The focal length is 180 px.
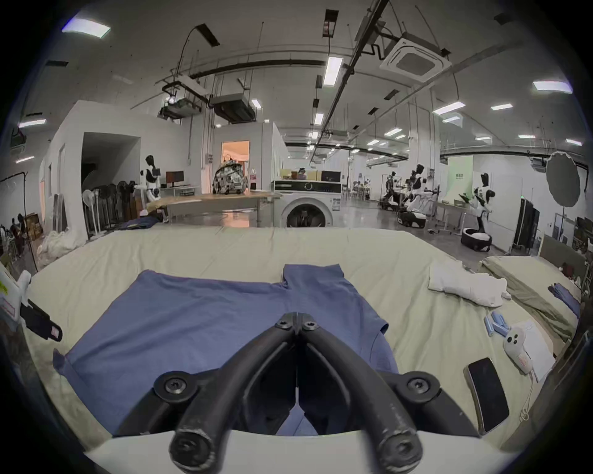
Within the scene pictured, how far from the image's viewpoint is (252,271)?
522 millimetres

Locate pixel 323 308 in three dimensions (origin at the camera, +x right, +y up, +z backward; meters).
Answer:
(0.061, -0.159, -0.367)

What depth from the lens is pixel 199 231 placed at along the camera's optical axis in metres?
0.884

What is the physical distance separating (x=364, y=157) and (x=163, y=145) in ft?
25.874

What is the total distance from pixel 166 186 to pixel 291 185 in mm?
5245

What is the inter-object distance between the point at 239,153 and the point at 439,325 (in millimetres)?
7318

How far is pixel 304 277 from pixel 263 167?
631.4cm

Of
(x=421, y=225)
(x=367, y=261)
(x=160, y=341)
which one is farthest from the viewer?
(x=421, y=225)

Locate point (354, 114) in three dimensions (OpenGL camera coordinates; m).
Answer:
(2.877, 6.059, -7.054)

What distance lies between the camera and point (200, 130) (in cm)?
485.8

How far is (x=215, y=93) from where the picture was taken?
4.421 meters

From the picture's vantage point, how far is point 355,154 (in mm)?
7036

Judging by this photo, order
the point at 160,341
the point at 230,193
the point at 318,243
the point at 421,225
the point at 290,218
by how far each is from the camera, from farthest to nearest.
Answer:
the point at 421,225
the point at 290,218
the point at 230,193
the point at 318,243
the point at 160,341

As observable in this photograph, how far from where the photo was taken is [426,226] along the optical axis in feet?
12.570

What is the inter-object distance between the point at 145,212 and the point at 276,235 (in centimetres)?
378.1

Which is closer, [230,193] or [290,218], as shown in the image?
[230,193]

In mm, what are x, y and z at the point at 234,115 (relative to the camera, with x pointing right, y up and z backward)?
(-2079, 4078, -4768)

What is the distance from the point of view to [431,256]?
636 mm

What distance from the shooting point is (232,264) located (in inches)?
21.71

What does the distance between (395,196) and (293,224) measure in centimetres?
626.4

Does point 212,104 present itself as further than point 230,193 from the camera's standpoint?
Yes

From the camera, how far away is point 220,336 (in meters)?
0.283

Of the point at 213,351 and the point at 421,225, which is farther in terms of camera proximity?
the point at 421,225
